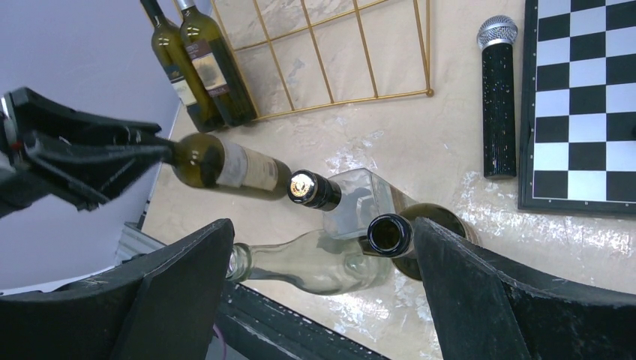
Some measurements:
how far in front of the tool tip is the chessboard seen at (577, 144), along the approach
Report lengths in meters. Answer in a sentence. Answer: Projected onto the approach axis, the distance from the fingertips to the chessboard comes to 0.221 metres.
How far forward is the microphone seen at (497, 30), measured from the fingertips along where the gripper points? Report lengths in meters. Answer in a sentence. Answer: The along-axis distance from the fingertips to the microphone works out to 0.372 metres.
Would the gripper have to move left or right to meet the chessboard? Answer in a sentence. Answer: To reach the chessboard, the hand has to go right.
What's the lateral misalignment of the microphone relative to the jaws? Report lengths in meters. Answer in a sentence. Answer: The horizontal offset in the image from the tool tip to the microphone is 0.239 metres to the right.
